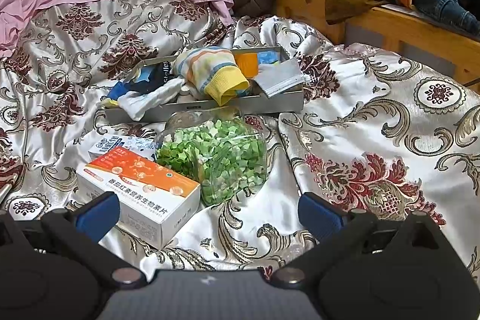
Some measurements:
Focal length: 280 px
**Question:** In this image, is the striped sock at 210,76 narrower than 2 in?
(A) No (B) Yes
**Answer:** A

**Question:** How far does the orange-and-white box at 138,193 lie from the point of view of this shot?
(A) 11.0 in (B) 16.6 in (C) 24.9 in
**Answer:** A

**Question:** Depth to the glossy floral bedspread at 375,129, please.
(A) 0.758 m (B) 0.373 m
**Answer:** B

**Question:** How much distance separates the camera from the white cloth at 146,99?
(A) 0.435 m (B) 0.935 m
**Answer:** A

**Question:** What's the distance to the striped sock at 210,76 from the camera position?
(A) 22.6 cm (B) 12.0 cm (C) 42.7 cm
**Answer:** C

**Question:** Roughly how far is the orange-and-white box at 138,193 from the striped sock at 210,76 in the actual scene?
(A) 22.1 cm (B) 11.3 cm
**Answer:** A

